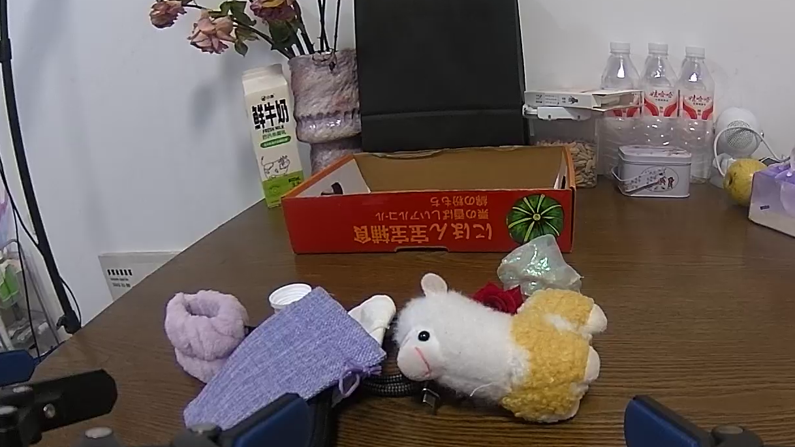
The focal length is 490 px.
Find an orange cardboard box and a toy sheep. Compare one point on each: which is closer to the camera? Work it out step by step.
Orange cardboard box: pixel (490, 198), depth ≈ 48.5 cm
Toy sheep: pixel (533, 362), depth ≈ 25.8 cm
Compare the depths: 25.8 < 48.5
Closer: toy sheep
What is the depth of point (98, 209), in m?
1.06
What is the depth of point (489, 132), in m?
0.69
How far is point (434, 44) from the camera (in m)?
0.65
